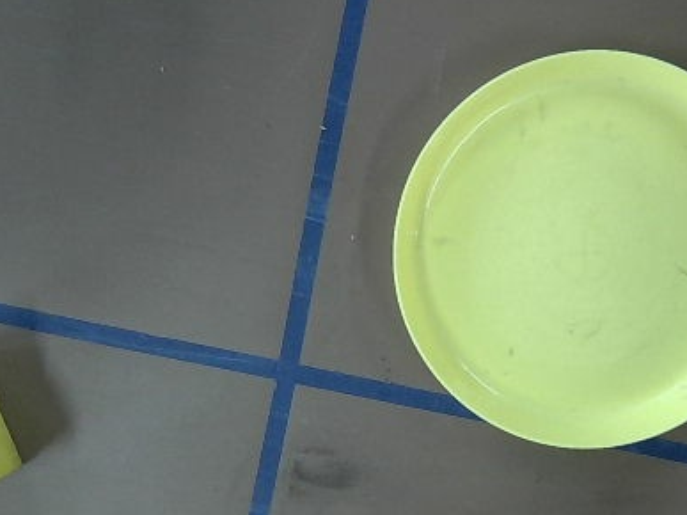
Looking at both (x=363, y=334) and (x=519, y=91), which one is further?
(x=363, y=334)

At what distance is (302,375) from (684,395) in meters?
0.19

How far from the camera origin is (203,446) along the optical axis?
415 millimetres

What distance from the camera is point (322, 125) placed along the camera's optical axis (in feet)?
1.30

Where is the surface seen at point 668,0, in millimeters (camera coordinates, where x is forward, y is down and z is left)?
(377, -119, -151)

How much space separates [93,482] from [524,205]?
256 mm

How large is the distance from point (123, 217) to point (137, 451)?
0.12 m

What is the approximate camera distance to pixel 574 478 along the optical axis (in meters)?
0.40

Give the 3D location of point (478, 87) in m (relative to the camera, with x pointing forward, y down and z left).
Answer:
(0.388, -0.080, -0.064)

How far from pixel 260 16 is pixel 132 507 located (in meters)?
0.25

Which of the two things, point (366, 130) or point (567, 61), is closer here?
point (567, 61)

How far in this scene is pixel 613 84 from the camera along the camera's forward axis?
37.3 centimetres

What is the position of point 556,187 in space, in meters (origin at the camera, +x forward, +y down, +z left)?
(0.384, -0.033, -0.101)

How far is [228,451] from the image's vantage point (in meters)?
0.41

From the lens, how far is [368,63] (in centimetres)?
39.2

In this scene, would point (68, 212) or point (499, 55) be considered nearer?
point (499, 55)

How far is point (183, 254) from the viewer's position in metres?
0.41

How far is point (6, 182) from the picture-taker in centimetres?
41.3

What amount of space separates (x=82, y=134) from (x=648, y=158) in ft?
0.88

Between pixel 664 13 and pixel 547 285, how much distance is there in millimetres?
137

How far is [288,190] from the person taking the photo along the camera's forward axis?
401mm
